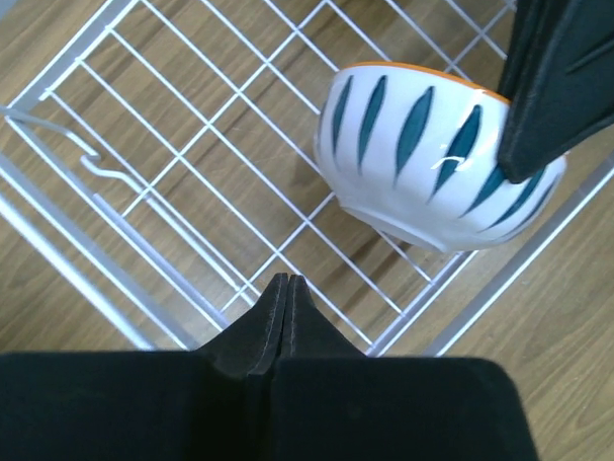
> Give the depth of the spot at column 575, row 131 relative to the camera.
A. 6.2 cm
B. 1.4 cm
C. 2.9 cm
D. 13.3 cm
D
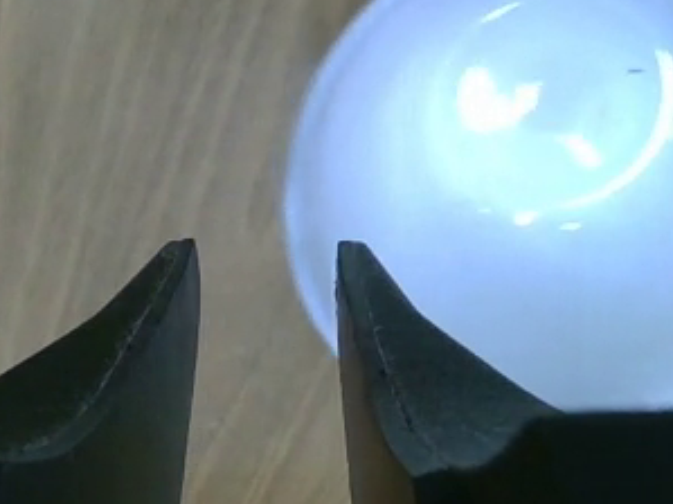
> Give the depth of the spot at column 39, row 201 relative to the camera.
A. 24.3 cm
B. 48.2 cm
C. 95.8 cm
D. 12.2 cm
A
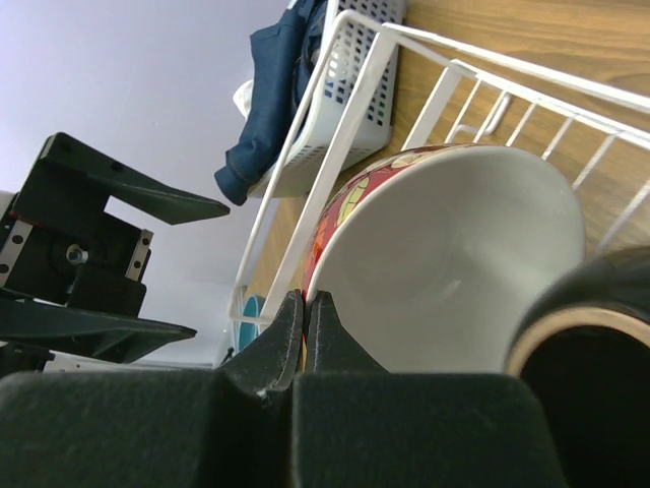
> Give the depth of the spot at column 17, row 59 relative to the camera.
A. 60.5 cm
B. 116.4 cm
A
